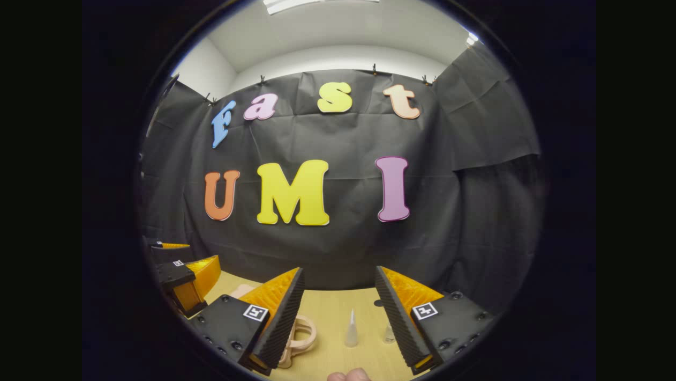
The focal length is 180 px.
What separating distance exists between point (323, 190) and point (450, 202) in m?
0.69

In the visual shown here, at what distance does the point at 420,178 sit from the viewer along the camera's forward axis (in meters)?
0.84

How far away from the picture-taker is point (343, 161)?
0.84 m

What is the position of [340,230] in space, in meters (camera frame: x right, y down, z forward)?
(0.012, 0.211, 0.810)

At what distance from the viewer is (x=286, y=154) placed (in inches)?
33.67

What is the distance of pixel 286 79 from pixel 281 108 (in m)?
0.28

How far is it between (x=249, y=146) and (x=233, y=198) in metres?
0.35

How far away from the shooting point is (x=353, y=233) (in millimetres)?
806

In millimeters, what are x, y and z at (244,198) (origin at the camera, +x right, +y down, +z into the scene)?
(-512, 37, 871)

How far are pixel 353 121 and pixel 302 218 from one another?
62.0 centimetres

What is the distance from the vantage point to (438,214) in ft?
2.71

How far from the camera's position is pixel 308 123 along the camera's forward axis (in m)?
0.88

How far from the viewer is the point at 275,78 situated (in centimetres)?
92.5

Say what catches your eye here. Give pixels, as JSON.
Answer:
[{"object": "small clear bottle", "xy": [351, 330]}]

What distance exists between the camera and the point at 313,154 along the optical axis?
33.56 inches
